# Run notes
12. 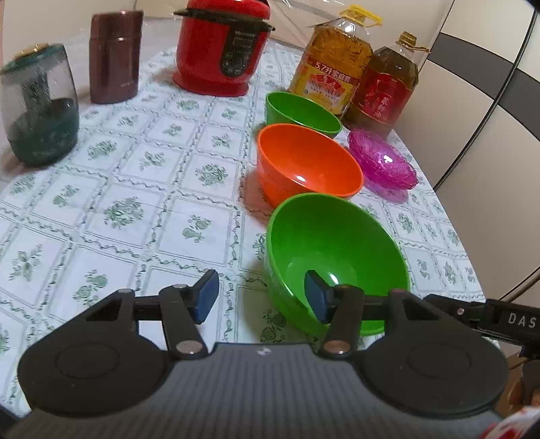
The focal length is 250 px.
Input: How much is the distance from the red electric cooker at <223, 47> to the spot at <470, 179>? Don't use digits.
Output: one hundred forty-eight centimetres
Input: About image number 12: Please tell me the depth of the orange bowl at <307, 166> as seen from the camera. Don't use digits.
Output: thirty-eight centimetres
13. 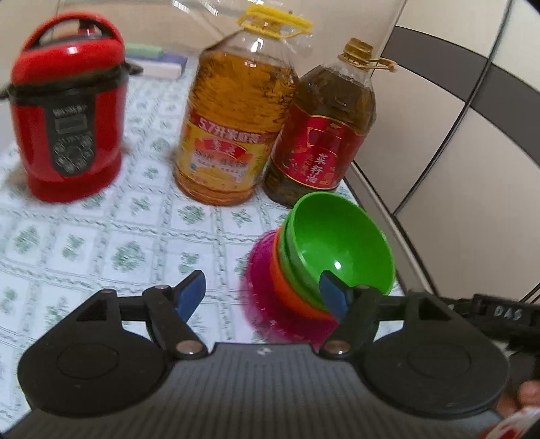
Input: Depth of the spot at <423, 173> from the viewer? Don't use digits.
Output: one hundred eighteen centimetres
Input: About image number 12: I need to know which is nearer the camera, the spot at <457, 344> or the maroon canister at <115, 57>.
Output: the spot at <457, 344>
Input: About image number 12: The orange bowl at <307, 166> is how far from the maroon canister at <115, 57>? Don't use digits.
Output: forty-one centimetres
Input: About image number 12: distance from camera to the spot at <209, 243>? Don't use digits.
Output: twenty-seven centimetres
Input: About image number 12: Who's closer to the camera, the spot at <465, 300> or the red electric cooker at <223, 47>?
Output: the spot at <465, 300>
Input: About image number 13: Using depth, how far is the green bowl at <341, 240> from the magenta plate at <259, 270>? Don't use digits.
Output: twelve centimetres
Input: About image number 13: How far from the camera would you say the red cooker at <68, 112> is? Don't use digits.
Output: twenty-three centimetres
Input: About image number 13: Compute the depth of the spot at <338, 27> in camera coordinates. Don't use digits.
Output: one hundred thirty-two centimetres
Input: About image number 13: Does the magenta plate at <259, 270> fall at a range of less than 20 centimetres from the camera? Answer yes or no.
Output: no
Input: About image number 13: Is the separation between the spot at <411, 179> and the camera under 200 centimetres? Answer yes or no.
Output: yes
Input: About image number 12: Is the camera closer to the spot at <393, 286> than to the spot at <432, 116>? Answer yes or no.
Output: yes
